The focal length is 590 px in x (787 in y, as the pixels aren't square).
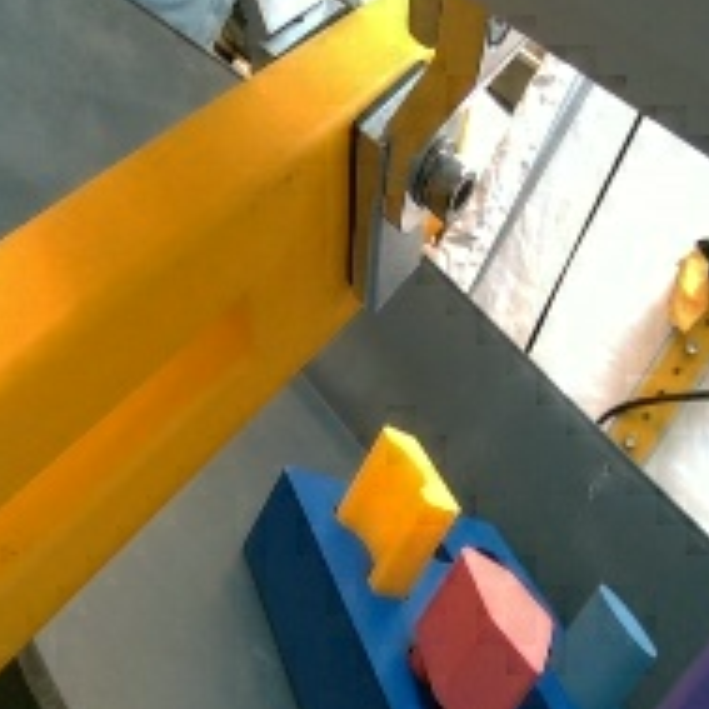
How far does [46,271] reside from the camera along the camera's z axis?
83 millimetres

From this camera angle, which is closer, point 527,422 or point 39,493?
point 39,493

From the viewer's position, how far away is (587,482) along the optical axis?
1.681 feet

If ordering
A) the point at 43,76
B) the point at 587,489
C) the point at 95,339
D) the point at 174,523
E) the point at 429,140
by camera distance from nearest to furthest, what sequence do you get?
the point at 95,339
the point at 429,140
the point at 174,523
the point at 43,76
the point at 587,489

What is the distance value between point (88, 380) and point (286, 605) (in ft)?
0.833

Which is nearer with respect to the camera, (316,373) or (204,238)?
(204,238)

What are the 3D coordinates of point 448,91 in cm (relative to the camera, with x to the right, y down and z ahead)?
(1.7, -3.7, 11.0)

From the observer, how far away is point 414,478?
33.1 cm

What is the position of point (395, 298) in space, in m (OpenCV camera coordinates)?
(0.040, -0.042, 0.587)

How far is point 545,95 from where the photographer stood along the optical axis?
1.953ft

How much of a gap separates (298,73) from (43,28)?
1.269 ft

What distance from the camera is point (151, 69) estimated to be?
0.505 meters

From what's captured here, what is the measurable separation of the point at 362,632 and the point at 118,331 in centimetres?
22.7

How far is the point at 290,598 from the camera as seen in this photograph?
0.319m

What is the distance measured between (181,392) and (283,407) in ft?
1.360

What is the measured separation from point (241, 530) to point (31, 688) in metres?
0.213

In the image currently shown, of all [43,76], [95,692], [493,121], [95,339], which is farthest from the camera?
[493,121]

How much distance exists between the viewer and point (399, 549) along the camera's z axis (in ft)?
1.022

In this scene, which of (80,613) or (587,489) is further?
(587,489)

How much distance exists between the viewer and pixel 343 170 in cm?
11.6

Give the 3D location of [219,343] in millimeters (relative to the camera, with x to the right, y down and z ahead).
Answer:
(-27, -2, 117)

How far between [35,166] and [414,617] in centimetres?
33.2

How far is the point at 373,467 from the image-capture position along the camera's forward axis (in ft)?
1.108
